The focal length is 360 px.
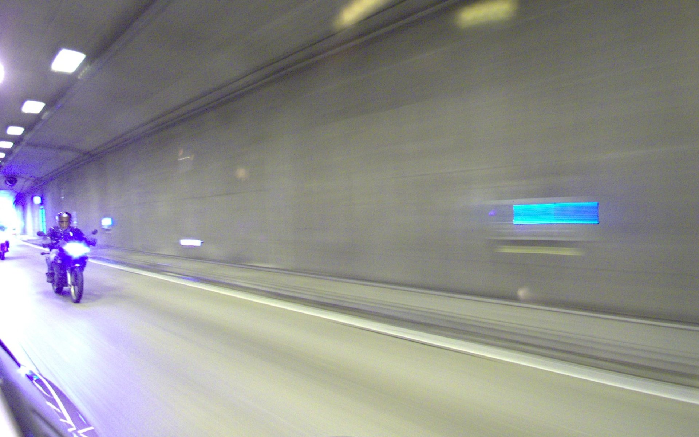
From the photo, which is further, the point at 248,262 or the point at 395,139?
the point at 248,262

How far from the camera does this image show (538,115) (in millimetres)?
5120

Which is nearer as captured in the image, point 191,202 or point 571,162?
point 571,162

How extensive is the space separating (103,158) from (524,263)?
20.2m

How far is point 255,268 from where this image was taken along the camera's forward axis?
988cm

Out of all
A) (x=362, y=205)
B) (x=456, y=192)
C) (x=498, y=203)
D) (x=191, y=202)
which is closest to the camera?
(x=498, y=203)

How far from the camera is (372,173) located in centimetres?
711

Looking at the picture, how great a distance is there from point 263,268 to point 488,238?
232 inches

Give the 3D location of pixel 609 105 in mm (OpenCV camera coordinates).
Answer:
(3357, -1373, 4583)

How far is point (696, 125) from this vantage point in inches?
161

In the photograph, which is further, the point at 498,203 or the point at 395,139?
the point at 395,139

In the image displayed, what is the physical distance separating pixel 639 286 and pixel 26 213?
55.8 m

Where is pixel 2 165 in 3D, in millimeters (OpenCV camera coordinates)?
(-20327, -3005, 21626)

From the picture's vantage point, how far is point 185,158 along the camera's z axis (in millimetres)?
12280

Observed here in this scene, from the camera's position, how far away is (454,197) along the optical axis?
6.03 meters

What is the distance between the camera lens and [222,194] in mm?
10748

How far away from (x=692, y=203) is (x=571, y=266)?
1.42m

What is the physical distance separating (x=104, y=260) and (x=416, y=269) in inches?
549

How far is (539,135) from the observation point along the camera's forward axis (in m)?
5.10

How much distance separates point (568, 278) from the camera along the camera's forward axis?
4.94 m

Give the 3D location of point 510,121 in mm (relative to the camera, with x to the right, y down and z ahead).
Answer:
(2473, -1385, 5390)

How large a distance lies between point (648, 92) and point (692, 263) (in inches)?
78.8

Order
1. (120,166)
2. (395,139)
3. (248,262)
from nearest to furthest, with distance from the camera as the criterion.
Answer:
(395,139) → (248,262) → (120,166)
